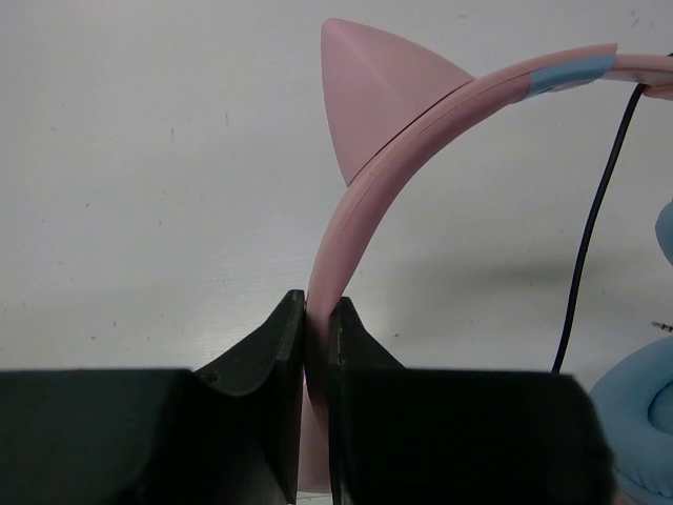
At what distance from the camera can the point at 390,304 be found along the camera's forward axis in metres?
0.377

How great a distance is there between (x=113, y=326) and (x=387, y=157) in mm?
388

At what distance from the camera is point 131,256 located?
16.78 inches

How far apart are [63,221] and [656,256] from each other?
1.925ft

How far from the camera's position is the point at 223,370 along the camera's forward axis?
0.080 m

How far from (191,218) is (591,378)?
398 millimetres

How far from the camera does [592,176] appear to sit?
0.381 meters

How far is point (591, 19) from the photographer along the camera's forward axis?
1.385 feet

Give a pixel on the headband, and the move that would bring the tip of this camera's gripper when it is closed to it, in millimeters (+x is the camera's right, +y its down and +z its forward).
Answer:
[347, 225], offset (9, -26, -29)

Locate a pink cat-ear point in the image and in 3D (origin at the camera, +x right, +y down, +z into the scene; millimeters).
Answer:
[378,88], at (13, -51, 125)

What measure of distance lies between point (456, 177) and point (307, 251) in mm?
161

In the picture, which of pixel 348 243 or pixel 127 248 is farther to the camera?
pixel 127 248

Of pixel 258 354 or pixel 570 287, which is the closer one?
pixel 258 354

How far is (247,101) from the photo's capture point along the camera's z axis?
17.89 inches

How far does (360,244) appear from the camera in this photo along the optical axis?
0.123 m

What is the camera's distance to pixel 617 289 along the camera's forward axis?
1.159 ft

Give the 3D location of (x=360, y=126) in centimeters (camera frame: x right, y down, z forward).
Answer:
(0.7, -4.1, 13.0)

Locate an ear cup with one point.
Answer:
[643, 406]

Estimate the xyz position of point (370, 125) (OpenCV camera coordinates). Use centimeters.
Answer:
(1.0, -4.0, 12.7)

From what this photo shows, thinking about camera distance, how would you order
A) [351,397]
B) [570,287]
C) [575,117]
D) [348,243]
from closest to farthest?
[351,397] < [348,243] < [570,287] < [575,117]

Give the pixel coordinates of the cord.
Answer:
(591, 225)
